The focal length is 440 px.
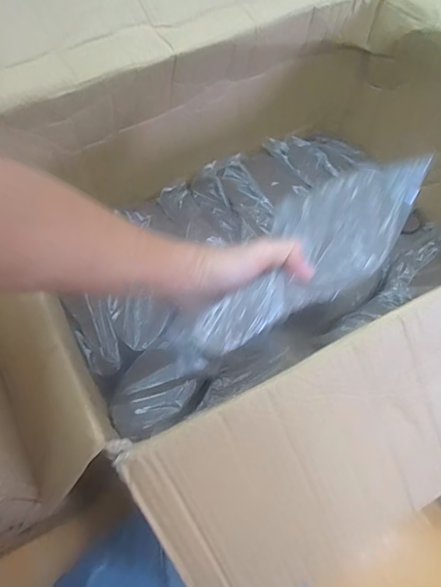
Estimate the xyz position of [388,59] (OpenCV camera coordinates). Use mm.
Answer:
(237, -332, 626)

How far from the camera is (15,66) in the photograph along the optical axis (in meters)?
0.482

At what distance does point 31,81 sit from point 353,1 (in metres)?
0.427

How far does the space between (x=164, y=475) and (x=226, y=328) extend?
0.113 metres

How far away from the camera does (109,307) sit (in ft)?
1.942

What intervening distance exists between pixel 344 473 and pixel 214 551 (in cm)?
11.9

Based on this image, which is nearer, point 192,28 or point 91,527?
point 192,28

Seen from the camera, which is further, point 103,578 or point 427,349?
point 103,578

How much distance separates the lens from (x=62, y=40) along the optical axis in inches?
19.60

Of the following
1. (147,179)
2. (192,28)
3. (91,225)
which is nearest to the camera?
(91,225)

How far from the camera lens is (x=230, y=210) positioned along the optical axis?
2.288 feet

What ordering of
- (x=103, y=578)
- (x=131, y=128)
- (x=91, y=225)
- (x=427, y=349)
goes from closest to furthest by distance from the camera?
(x=91, y=225) → (x=427, y=349) → (x=103, y=578) → (x=131, y=128)

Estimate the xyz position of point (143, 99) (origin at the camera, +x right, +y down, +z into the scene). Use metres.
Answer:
(-0.099, -0.248, 0.560)

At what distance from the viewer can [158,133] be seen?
637 millimetres

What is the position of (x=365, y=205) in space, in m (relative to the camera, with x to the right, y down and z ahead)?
(0.131, -0.079, 0.397)

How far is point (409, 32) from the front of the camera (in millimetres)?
564

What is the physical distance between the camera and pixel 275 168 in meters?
0.730

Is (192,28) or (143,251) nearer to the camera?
(143,251)

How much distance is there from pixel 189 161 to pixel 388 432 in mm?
518

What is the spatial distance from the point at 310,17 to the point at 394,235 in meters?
0.362

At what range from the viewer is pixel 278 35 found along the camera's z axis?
567 mm

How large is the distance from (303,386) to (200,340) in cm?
8.5

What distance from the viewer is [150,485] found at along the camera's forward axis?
0.308m
